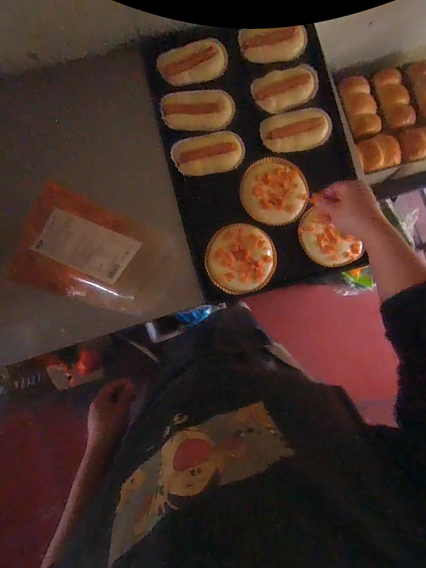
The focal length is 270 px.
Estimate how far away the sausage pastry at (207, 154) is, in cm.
58.4
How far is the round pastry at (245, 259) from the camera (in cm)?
57.6
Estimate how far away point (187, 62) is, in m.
0.568
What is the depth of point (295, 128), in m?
0.580
